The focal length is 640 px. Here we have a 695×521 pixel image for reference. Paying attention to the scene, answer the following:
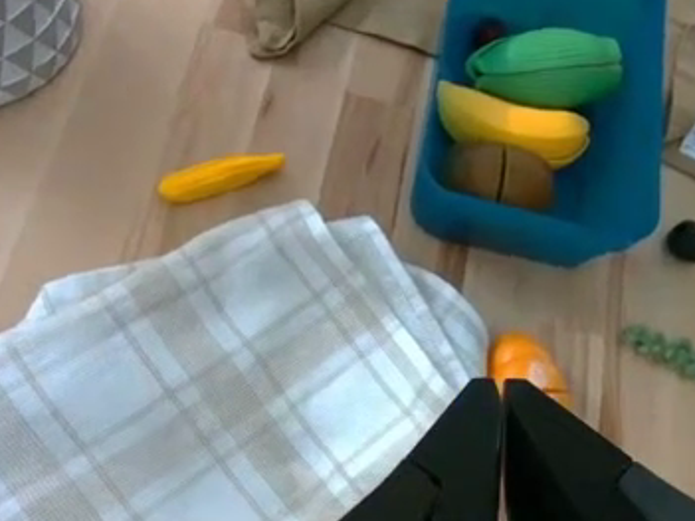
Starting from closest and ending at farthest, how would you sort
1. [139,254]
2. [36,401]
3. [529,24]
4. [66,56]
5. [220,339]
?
[36,401], [220,339], [139,254], [66,56], [529,24]

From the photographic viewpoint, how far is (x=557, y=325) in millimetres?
350

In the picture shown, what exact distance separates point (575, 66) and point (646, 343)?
16.5 cm

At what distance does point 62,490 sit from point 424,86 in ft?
0.941

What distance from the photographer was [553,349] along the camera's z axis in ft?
1.130

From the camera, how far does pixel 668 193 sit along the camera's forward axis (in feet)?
1.290

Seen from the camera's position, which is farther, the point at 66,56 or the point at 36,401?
the point at 66,56

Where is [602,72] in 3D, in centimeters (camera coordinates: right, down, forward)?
(14.9, -11.0, 36.3)

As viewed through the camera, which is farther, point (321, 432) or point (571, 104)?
point (571, 104)

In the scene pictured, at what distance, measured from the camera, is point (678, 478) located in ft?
1.061

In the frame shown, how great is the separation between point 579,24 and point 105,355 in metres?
0.335

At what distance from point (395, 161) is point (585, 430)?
0.310 metres

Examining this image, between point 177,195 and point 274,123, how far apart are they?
0.232ft

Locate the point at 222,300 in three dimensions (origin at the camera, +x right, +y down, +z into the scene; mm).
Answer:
(-56, 19, 307)

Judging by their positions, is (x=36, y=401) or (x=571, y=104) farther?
(x=571, y=104)

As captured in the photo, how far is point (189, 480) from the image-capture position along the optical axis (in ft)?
0.927

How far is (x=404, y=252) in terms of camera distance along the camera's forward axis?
356mm

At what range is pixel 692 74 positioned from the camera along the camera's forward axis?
426 mm

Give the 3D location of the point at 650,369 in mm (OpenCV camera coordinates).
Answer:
(175, 63, 346)

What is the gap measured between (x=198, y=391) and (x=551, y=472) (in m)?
0.242

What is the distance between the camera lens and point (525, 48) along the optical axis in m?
0.364

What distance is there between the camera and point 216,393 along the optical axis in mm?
295

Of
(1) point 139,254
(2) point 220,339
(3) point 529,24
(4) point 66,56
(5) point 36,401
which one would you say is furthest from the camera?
(3) point 529,24
